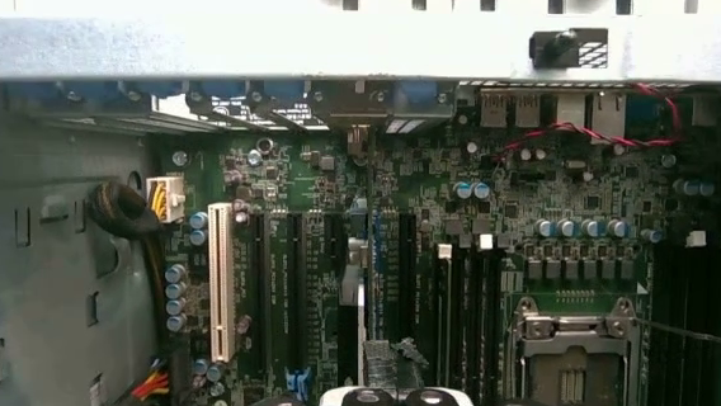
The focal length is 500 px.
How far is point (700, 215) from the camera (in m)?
0.276
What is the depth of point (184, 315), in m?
0.280
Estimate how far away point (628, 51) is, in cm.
12.5
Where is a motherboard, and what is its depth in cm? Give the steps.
Position in the image: (471, 254)
Opposite edges: (166, 253), (655, 265)
Apparent size = √((655 − 166)² + (265 − 253)²) = 489 px
Actual size ≈ 27.5 cm
Distance = focal length × actual size ÷ apparent size = 500 × 27.5 ÷ 489 = 28.1 cm
